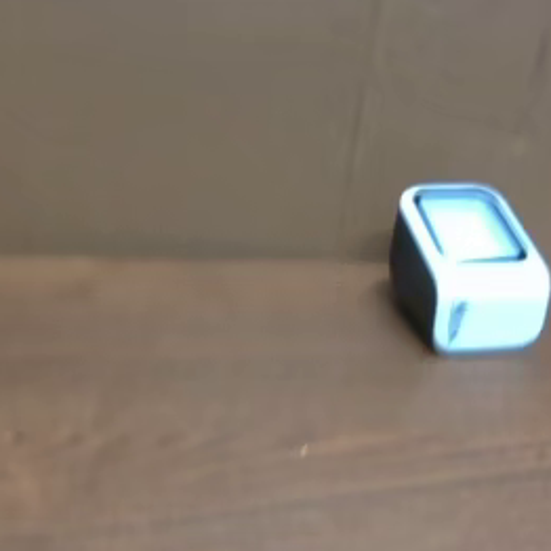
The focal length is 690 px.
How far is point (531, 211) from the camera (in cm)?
63.4
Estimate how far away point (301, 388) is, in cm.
47.4
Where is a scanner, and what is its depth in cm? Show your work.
Pixel: (472, 270)
Edges: (390, 269), (549, 269)
Span in the image = 549 - 390 = 159 px
True span ~ 11.8 cm
Depth = focal length * true span / span in the image = 690 * 11.8 / 159 = 51.2 cm
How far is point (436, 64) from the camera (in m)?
0.568
